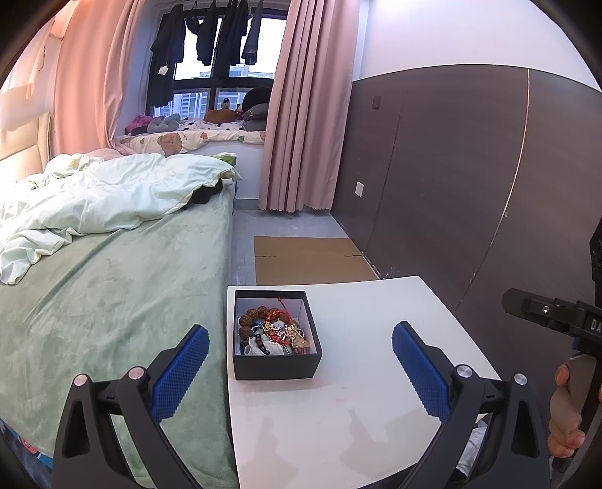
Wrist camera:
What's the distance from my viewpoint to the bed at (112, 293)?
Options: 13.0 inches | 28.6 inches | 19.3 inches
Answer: 13.0 inches
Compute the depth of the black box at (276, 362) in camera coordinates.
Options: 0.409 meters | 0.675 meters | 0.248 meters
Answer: 0.248 meters
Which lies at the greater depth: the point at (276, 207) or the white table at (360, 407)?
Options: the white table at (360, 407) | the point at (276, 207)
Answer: the point at (276, 207)
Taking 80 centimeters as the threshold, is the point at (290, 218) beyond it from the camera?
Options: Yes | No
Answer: Yes
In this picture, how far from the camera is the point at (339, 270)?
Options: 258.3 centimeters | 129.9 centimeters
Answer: 129.9 centimeters
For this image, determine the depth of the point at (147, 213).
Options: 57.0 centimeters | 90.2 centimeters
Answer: 57.0 centimeters
